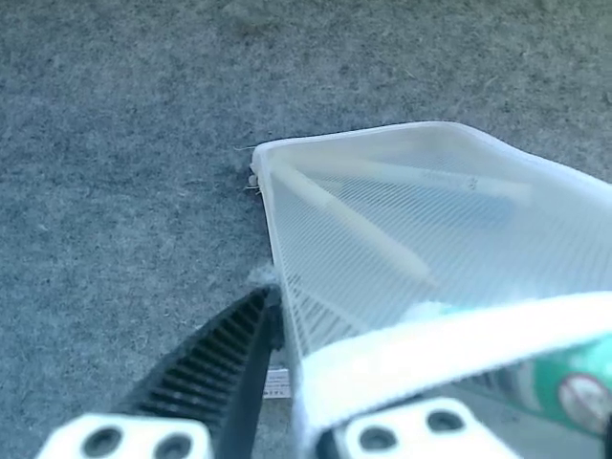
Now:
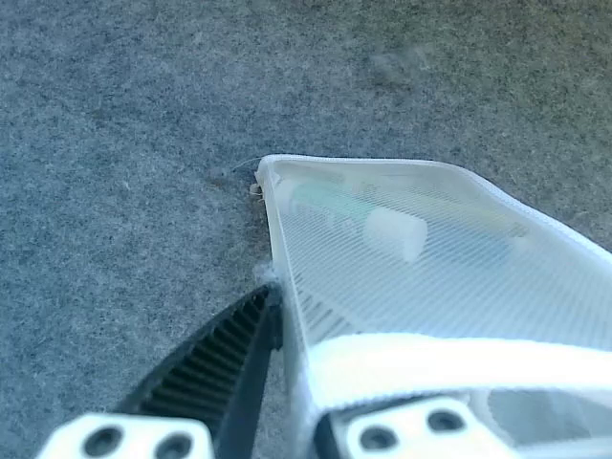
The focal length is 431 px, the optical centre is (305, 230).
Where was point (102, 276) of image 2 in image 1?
[54, 319]
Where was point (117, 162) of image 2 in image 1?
[26, 209]
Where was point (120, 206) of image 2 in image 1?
[45, 248]
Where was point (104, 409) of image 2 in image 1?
hidden
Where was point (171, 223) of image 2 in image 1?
[97, 246]
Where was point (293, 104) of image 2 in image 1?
[169, 88]
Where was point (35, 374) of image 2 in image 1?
[31, 426]
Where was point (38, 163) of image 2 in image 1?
out of view
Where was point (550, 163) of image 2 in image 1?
[441, 44]
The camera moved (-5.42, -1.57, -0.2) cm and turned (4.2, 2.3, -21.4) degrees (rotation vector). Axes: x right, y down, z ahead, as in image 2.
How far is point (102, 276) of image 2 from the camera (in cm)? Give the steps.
Same point in image 1: (54, 319)
Lens distortion: small
Without the rotation = (54, 319) rotated by (-4.2, -2.3, 21.4) degrees = (6, 249)
Shift in x = 6 - 102 = -96 px
Pixels from centre = 6 - 305 = -299 px
Depth = (focal length * move right - pixels from centre * move ahead) / shift = (431 * (-5.42) - (-299) * (-0.2)) / (-96) = (-2336.02 - 59.8) / (-96) = -2395.82 / (-96) = 25.0 cm
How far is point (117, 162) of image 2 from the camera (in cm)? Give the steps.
Same point in image 1: (26, 209)
Lens distortion: small
Without the rotation = (26, 209) rotated by (-4.2, -2.3, 21.4) degrees = (26, 135)
Shift in x = 26 - 117 = -91 px
Pixels from centre = 26 - 305 = -279 px
Depth = (focal length * move right - pixels from centre * move ahead) / shift = (431 * (-5.42) - (-279) * (-0.2)) / (-91) = (-2336.02 - 55.8) / (-91) = -2391.82 / (-91) = 26.3 cm
